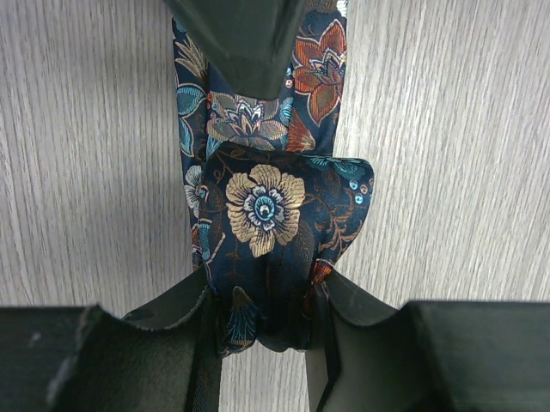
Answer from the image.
**Estimate depth: the spot at pixel (334,396). Measure in inches. Number only.**
3.1

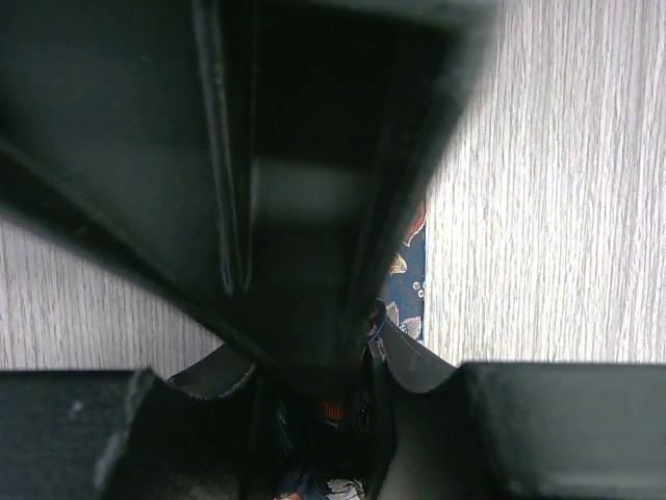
**Estimate depth: the spot at pixel (358,246). Measure in inches. Number only.**
2.7

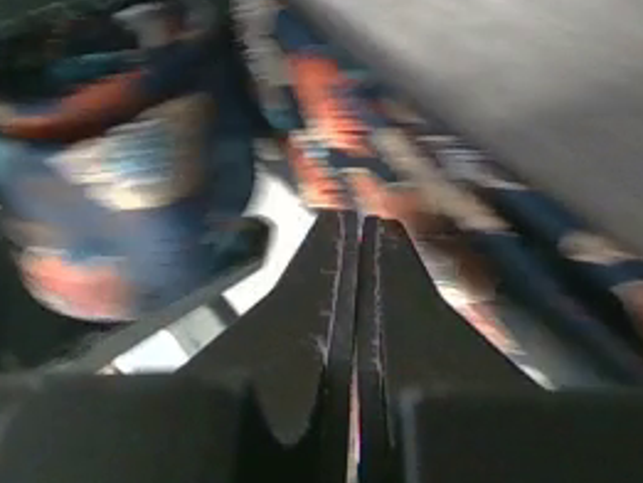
**Estimate depth: the spot at pixel (575,13). Measure in inches. Number only.**
4.2

